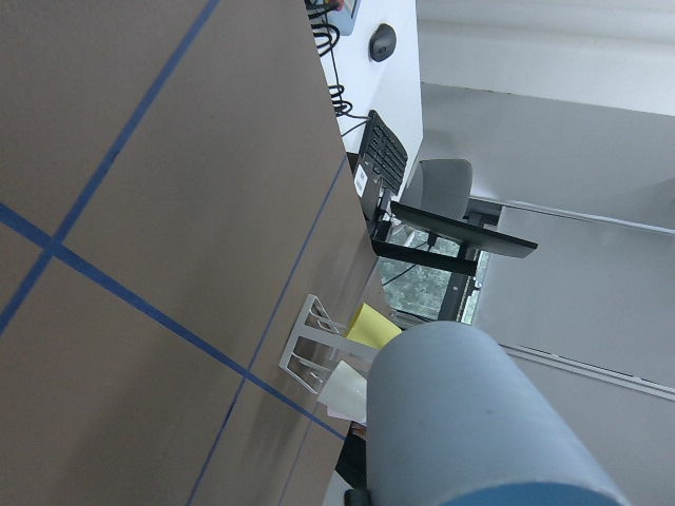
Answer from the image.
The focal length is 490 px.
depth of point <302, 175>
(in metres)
0.699 metres.
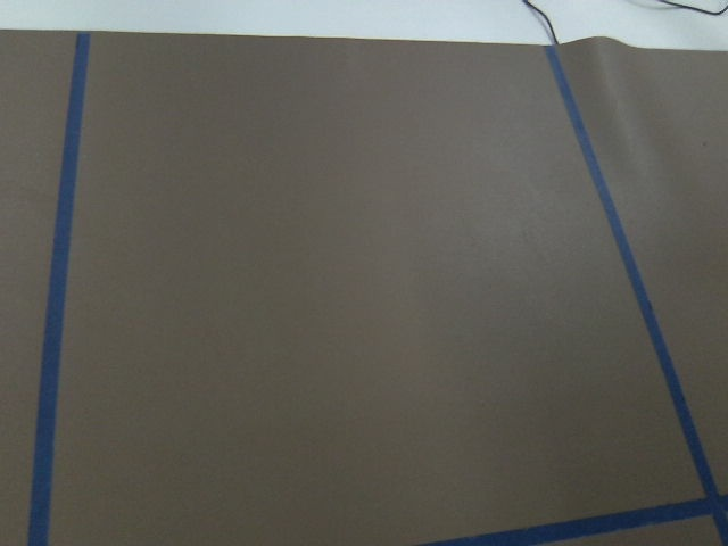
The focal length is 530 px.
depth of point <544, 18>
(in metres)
0.664 metres.
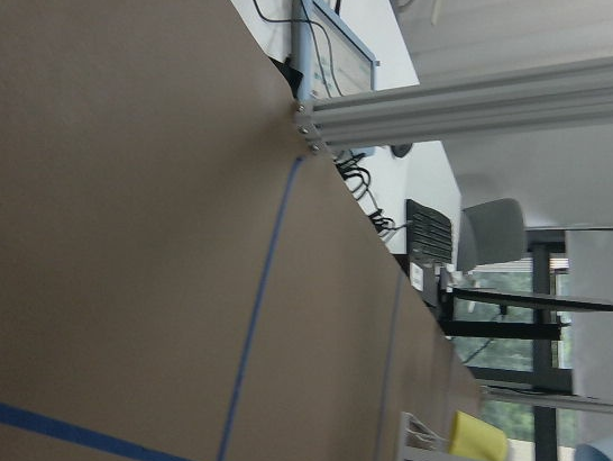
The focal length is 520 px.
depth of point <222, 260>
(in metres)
0.488 metres.
